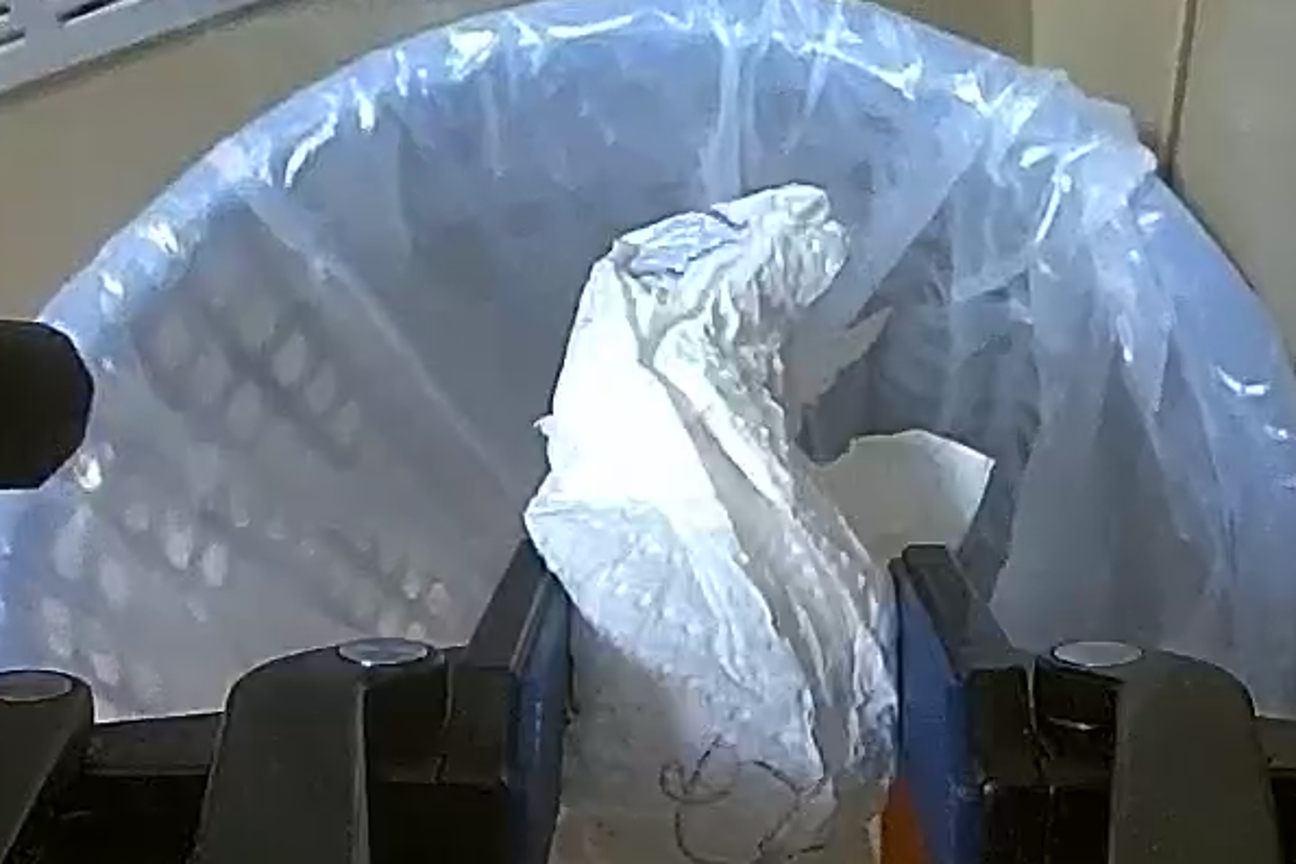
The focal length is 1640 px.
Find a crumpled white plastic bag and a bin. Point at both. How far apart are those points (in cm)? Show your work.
Crumpled white plastic bag: at (713, 495), depth ≈ 13.0 cm
Bin: at (299, 257), depth ≈ 32.0 cm
Gap across the image ≈ 8.5 cm
Depth gap = 32.0 - 13.0 = 19.0 cm
Straight-line distance = √(gap across the image² + depth gap²) = √(8.5² + 19.0²) = 20.8 cm
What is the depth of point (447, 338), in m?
0.345
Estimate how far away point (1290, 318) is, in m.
0.253
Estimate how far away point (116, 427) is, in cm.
29.6
